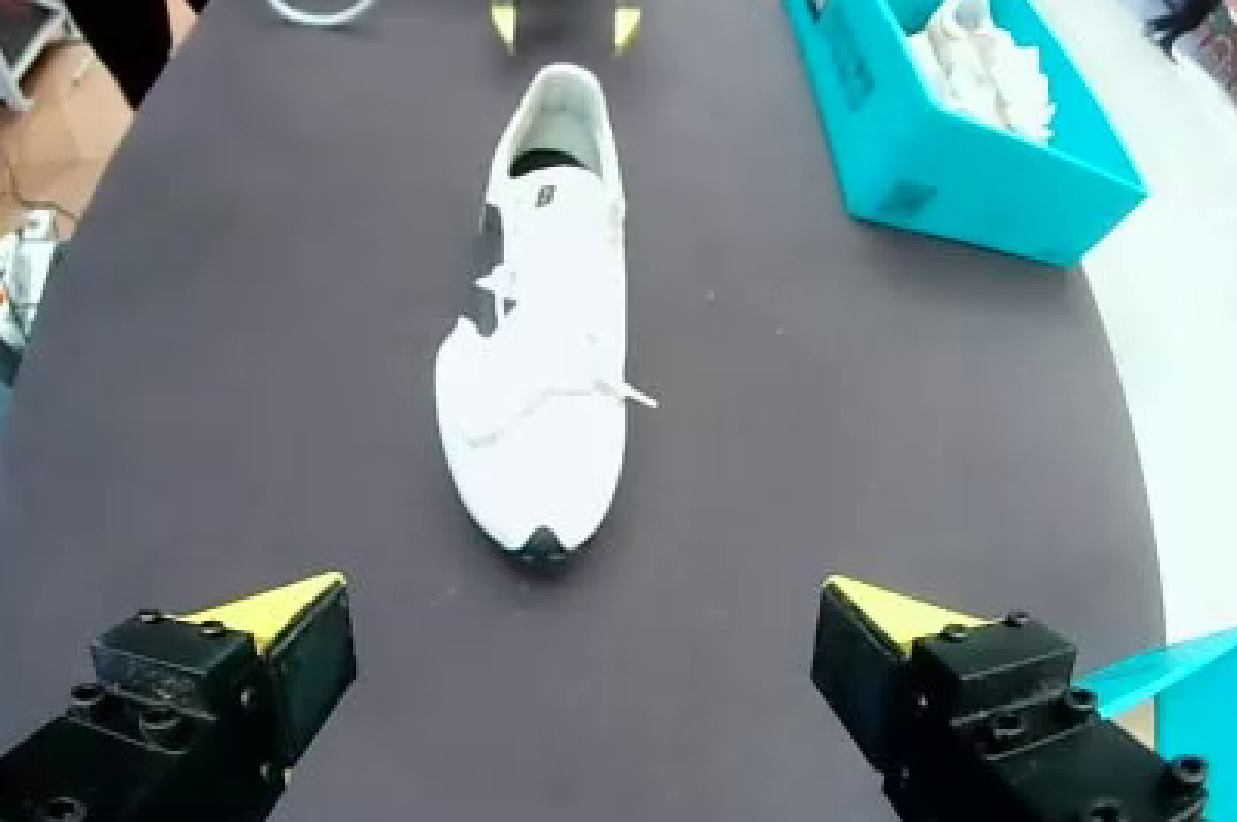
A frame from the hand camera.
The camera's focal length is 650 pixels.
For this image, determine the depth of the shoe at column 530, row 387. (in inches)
13 inches.

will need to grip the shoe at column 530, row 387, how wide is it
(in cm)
10 centimeters.

